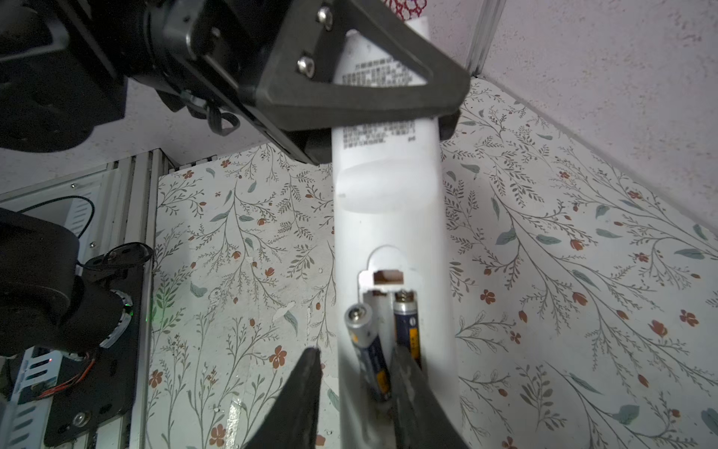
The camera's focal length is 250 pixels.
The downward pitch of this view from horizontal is 55 deg.
